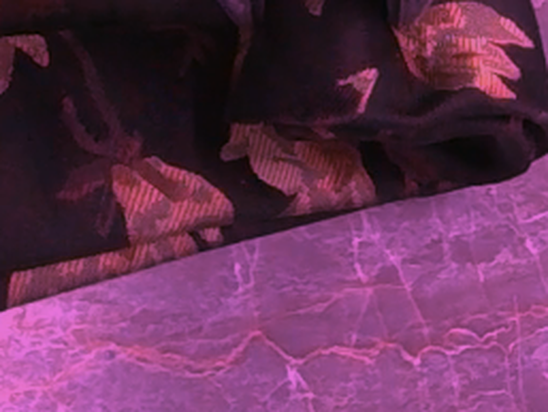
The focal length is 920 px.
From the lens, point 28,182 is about 4.9 in away.
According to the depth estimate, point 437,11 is 5.2 in from the camera.
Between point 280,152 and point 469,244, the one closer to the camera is point 280,152.
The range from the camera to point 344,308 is 6.4 in.
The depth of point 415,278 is 6.8 in.
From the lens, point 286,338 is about 6.2 in away.
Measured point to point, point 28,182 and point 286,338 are 2.1 in apart.
